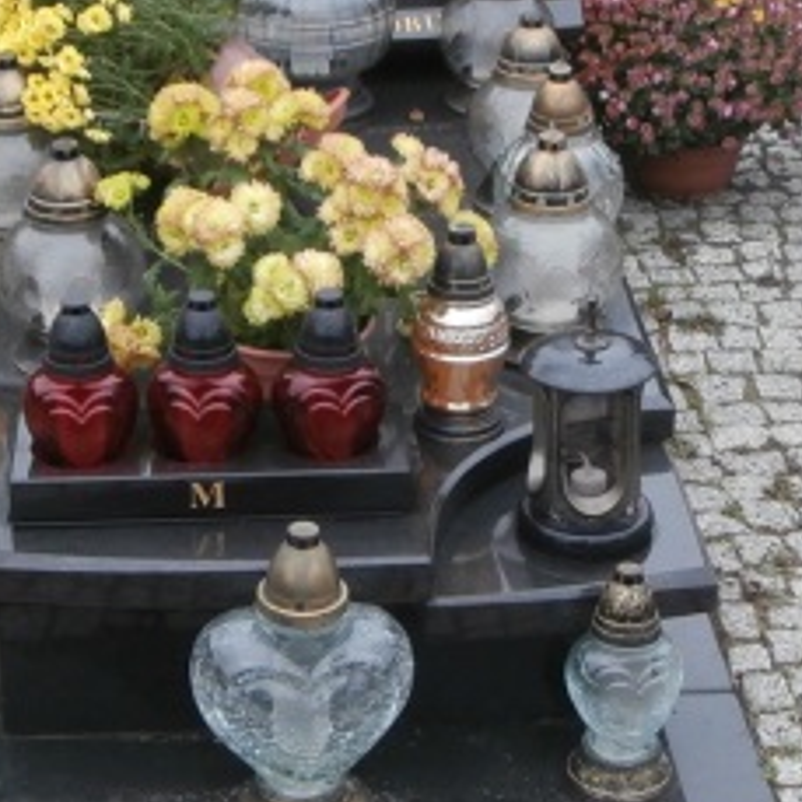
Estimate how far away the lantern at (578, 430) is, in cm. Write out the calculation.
Opposite edges: (588, 304), (584, 557)
Actual span ≈ 27.3 cm
Span in pixels = √((588 − 584)² + (557 − 304)²) = 253 px
Focal length ≈ 2460 px
Depth = focal length × actual span / span in pixels = 2460 × 27.3 / 253 = 265.4 cm
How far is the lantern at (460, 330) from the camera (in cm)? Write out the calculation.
Opposite edges: (460, 218), (460, 441)
Actual span ≈ 25.0 cm
Span in pixels = 441 − 218 = 223 px
Depth = focal length × actual span / span in pixels = 2460 × 25.0 / 223 = 275.8 cm
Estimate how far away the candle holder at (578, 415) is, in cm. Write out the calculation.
Opposite edges: (588, 303), (584, 556)
Actual span ≈ 27.3 cm
Span in pixels = √((588 − 584)² + (556 − 303)²) = 253 px
Depth = focal length × actual span / span in pixels = 2460 × 27.3 / 253 = 265.4 cm
